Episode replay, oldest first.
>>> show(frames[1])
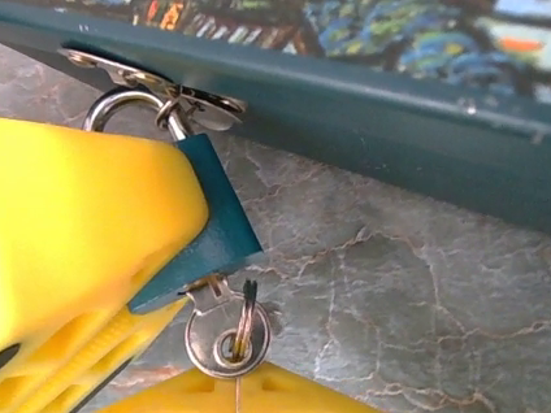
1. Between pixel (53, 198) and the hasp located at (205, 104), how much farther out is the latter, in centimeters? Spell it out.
three centimetres
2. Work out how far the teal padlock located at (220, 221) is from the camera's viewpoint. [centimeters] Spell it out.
eight centimetres
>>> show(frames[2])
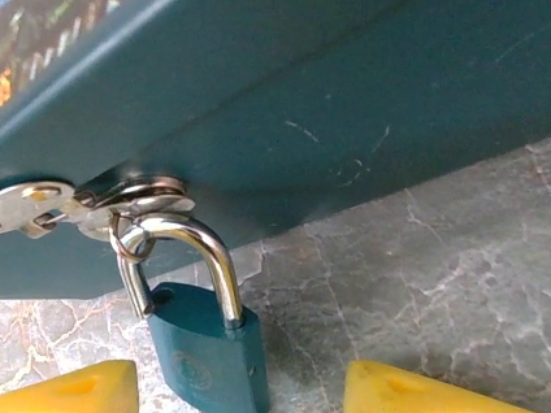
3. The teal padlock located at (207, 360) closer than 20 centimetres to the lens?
yes
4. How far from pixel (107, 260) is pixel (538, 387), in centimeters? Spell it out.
nine centimetres
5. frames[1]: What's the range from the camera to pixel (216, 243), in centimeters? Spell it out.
eight centimetres
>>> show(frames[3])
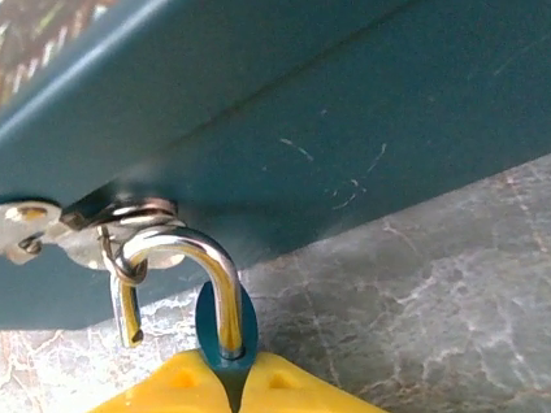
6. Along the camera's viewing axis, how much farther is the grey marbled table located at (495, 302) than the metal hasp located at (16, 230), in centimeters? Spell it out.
two centimetres
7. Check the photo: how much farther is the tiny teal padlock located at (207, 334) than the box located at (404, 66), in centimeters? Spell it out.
three centimetres
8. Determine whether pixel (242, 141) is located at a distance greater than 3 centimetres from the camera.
yes
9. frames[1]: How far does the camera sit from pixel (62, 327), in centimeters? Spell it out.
seven centimetres
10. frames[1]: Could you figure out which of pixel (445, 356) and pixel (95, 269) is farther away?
pixel (445, 356)
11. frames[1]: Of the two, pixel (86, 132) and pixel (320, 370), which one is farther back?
pixel (320, 370)
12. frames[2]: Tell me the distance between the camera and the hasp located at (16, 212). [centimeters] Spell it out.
seven centimetres
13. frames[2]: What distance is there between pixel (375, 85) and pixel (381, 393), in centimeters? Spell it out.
five centimetres
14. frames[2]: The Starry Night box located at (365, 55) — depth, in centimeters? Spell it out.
six centimetres
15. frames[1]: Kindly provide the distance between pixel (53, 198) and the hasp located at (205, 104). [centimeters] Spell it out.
four centimetres
